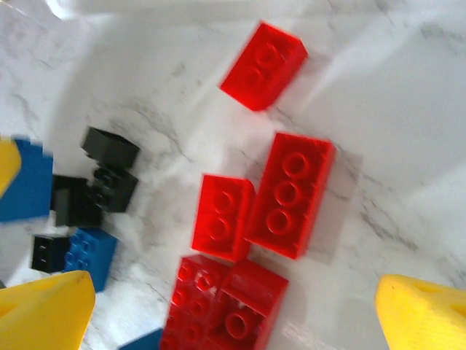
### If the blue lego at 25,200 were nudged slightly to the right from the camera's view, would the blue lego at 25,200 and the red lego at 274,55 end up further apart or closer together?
Closer together

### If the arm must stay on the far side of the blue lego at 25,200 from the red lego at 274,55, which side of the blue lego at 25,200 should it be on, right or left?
Left

